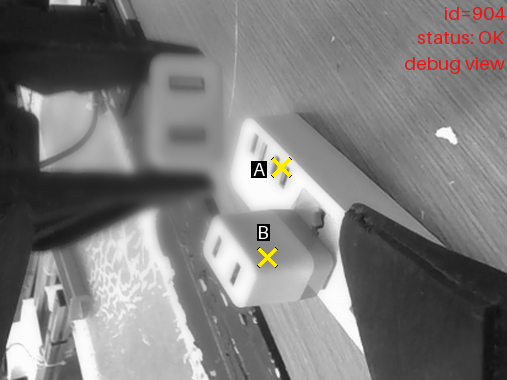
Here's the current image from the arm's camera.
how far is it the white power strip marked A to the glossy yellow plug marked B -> Approximately 0.060 m
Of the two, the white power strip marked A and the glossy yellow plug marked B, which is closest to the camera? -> The glossy yellow plug
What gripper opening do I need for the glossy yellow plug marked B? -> Approximately 0.055 m
